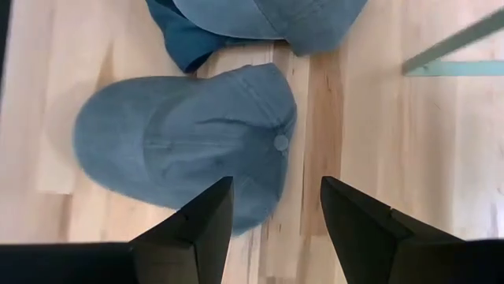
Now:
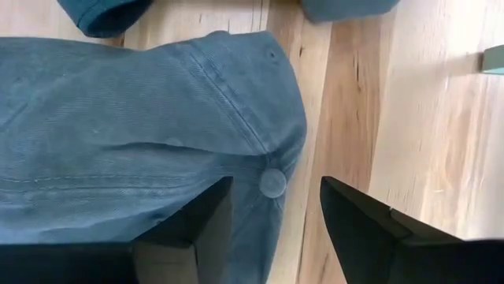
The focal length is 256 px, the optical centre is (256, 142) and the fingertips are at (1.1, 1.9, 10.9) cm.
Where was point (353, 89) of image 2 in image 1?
[325, 90]
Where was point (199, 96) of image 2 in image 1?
[241, 95]
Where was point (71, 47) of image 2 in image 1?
[176, 79]
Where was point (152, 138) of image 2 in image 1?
[219, 115]
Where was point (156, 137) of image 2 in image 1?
[221, 115]
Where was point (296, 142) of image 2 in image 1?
[292, 118]
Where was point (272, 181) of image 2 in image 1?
[280, 141]
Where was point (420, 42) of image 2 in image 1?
[364, 59]
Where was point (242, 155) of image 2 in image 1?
[263, 127]
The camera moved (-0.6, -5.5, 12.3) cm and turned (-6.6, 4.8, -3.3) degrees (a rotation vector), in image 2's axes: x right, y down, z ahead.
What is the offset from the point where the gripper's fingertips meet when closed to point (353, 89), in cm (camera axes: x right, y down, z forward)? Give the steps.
Match in image 1: (325, 90)
Lens distortion: small
Corrected for the turn = (325, 90) rotated by (6.6, -4.8, 3.3) degrees = (308, 63)
Shift in x = 308 - 353 = -45 px
Pixels from centre = 308 - 256 = 52 px
Depth = (focal length × move right - pixels from centre × move ahead) / shift = (256 × (-0.6) - 52 × 12.3) / (-45) = (-153.6 - 639.6) / (-45) = -793.2 / (-45) = 17.6 cm
Right of the camera = (x - centre x) × depth / focal length = (353 - 256) × 17.6 / 256 = 6.7 cm
Down from the camera = (y - centre y) × depth / focal length = (89 - 142) × 17.6 / 256 = -3.6 cm
From the fingertips = (right, down, depth) - fingertips = (6.7, -3.6, 17.6) - (1.1, 1.9, 10.9) = (5.6, -5.5, 6.7) cm
Between the fingers? no
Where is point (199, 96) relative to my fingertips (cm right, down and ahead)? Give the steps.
Match in image 1: (241, 95)
Lens distortion: small
Corrected for the turn = (241, 95) rotated by (6.6, -4.8, 3.3) degrees = (222, 62)
Shift in y = 62 - 96 = -34 px
Pixels from centre = 62 - 142 = -80 px
Depth = (focal length × move down - pixels from centre × move ahead) / shift = (256 × (-5.5) - (-80) × 12.3) / (-34) = (-1408 - (-984)) / (-34) = -424 / (-34) = 12.5 cm
Right of the camera = (x - centre x) × depth / focal length = (199 - 256) × 12.5 / 256 = -2.8 cm
Down from the camera = (y - centre y) × depth / focal length = (96 - 142) × 12.5 / 256 = -2.2 cm
From the fingertips = (right, down, depth) - fingertips = (-2.8, -2.2, 12.5) - (1.1, 1.9, 10.9) = (-3.9, -4.1, 1.6) cm
Between the fingers? no
